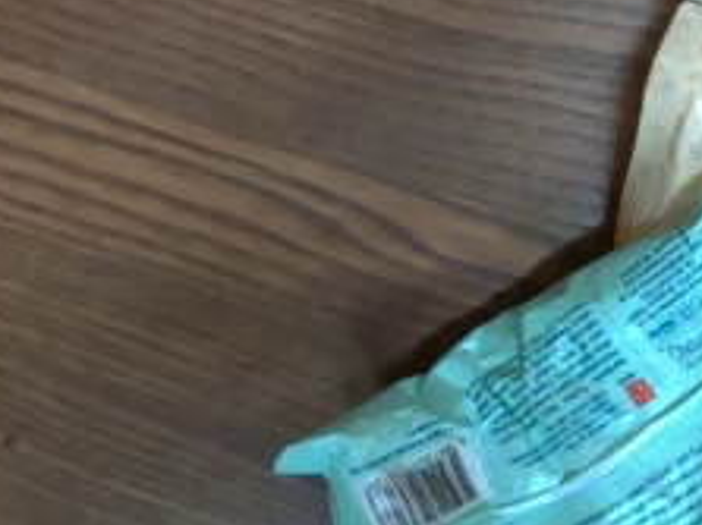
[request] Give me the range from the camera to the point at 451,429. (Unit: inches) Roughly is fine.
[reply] 9 in or so.
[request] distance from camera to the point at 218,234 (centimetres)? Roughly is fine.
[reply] Roughly 27 cm from the viewpoint.
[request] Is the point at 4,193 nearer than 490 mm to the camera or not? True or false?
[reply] True
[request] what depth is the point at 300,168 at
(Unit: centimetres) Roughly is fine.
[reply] Approximately 26 cm.
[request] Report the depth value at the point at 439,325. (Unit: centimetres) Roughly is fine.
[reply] 26 cm or so.
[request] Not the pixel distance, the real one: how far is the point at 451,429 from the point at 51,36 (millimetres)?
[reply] Close to 144 mm.
